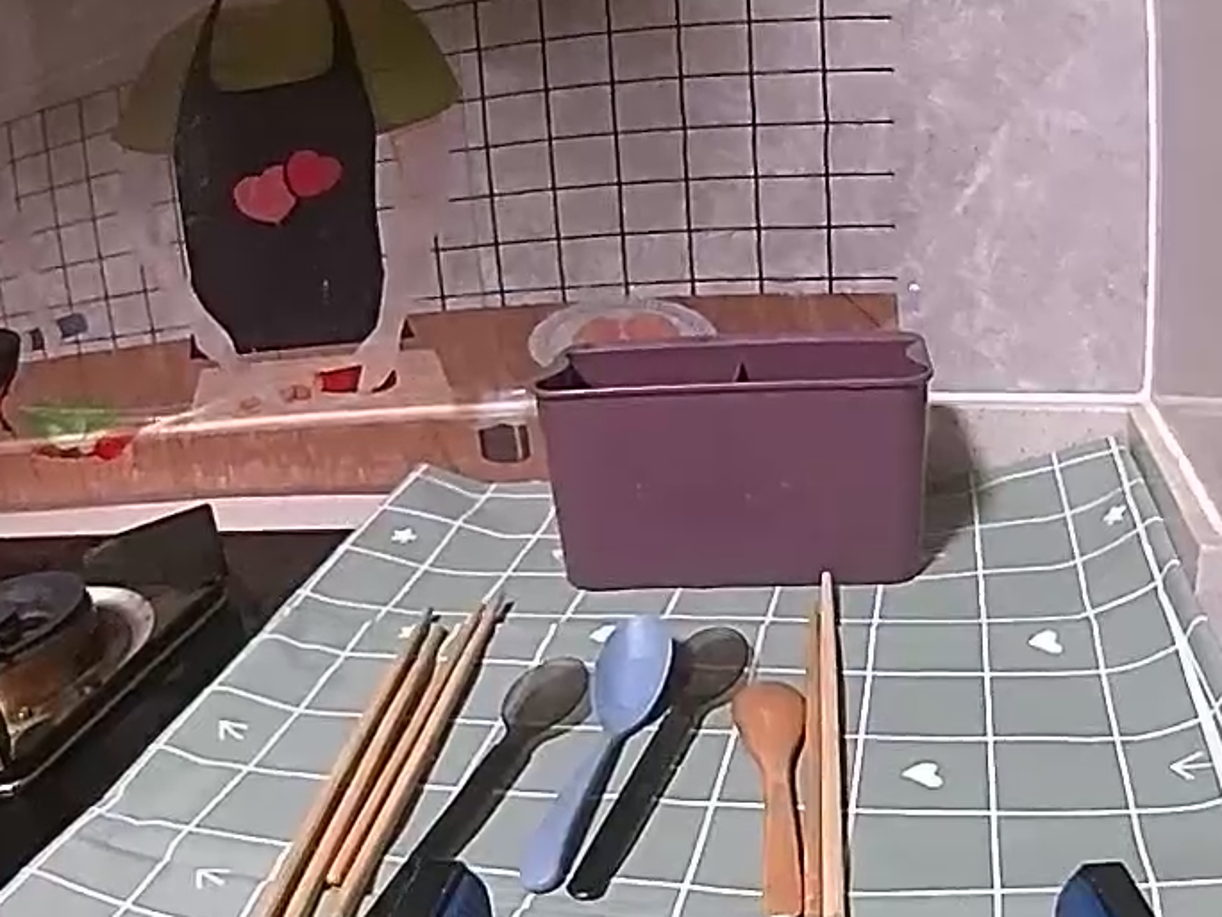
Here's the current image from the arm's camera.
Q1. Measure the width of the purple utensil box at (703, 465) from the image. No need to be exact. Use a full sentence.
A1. The physical width of the purple utensil box at (703, 465) comes out to 18 centimeters.

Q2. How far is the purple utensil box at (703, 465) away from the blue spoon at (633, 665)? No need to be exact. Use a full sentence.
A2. The distance from the purple utensil box at (703, 465) to the blue spoon at (633, 665) is 11 centimeters.

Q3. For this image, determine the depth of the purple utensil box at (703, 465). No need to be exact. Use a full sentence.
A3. Along the camera's viewing axis, the purple utensil box at (703, 465) is 52 centimeters out.

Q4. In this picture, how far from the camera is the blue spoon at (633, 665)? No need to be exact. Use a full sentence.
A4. Looking through the camera, the blue spoon at (633, 665) is about 46 centimeters away.

